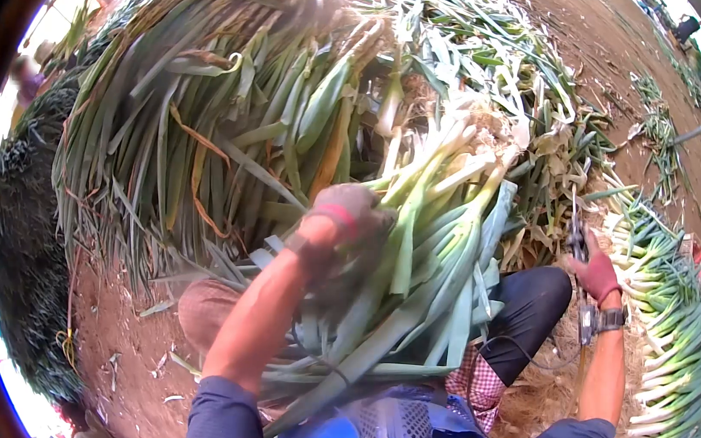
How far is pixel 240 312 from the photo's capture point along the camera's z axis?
0.262m

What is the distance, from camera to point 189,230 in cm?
45.5

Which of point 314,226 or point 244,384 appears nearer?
point 244,384

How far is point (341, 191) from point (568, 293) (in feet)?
1.440

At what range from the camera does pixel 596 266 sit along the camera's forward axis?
29.4cm

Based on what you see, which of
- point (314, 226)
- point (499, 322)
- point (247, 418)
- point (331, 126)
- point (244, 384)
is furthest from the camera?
point (331, 126)

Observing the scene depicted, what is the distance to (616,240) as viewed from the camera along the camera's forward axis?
0.563 meters

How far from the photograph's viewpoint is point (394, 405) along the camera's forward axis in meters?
0.224

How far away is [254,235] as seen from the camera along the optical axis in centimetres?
51.9

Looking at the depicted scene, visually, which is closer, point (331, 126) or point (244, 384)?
point (244, 384)

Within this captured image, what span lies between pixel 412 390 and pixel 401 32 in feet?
3.643

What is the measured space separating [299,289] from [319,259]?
4.4 centimetres

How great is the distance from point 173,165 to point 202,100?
150mm

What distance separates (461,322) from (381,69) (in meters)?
0.635

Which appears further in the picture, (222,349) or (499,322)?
(499,322)

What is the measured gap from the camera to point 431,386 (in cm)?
34.5

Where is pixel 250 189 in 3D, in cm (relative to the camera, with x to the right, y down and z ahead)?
(-20.1, -5.9, 49.7)

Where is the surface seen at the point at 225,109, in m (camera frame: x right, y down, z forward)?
(-0.253, -0.217, 0.449)

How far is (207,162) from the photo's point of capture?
0.448m

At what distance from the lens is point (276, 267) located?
29.5 cm

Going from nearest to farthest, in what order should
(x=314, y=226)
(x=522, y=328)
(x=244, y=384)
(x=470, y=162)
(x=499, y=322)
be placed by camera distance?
1. (x=244, y=384)
2. (x=314, y=226)
3. (x=522, y=328)
4. (x=499, y=322)
5. (x=470, y=162)

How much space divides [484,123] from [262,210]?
53.0cm

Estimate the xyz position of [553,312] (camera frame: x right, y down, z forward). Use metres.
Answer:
(0.349, 0.161, 0.334)
